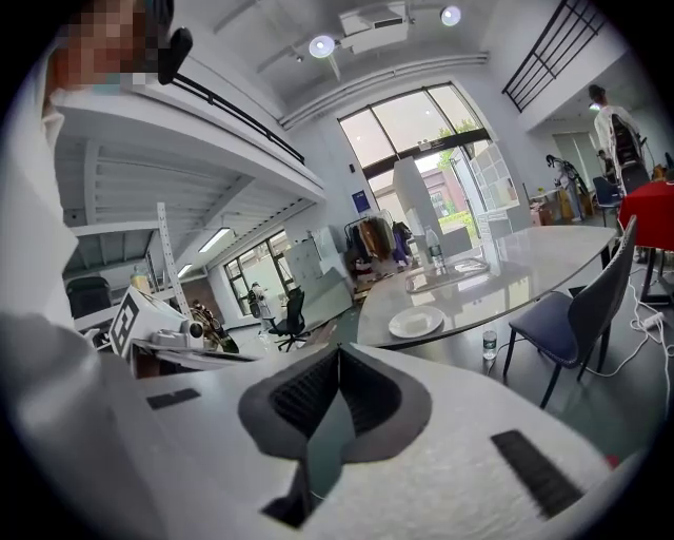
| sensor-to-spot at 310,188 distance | 2.99 meters |
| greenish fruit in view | NO |
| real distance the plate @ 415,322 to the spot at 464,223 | 4.62 meters |
